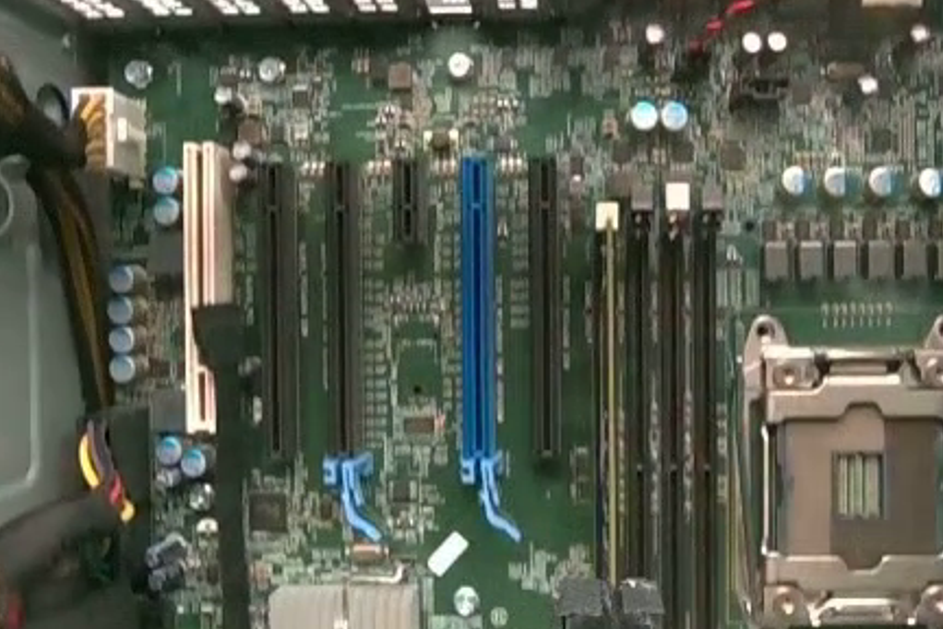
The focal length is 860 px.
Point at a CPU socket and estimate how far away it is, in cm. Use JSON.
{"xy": [858, 485], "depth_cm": 26.0}
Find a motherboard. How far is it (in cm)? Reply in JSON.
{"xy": [645, 293], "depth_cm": 26.0}
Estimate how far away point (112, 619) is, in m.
0.232
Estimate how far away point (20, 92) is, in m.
0.201
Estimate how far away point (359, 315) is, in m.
0.262
